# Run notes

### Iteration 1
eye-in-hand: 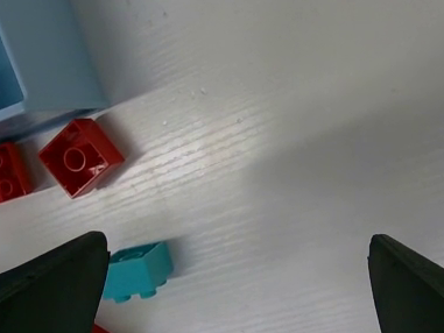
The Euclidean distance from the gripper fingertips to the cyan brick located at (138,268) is 11.0cm.

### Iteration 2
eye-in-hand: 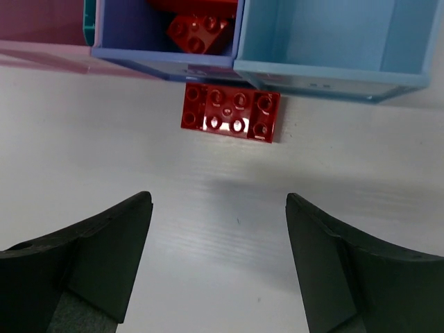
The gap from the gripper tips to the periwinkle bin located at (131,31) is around 11.0cm.
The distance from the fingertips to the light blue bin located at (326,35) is 12.3cm.

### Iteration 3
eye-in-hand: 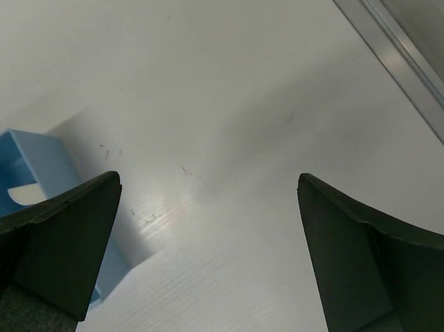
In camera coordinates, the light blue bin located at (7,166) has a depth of 32.7cm.
